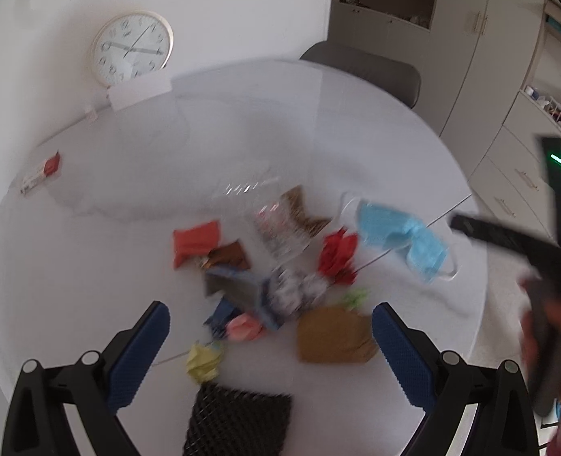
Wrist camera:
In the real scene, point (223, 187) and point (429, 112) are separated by 78.6 inches, point to point.
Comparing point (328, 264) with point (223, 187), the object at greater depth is point (223, 187).
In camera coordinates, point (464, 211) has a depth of 15.7 inches.
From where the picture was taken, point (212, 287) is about 9.9 inches away.
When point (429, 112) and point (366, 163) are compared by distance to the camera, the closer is point (366, 163).
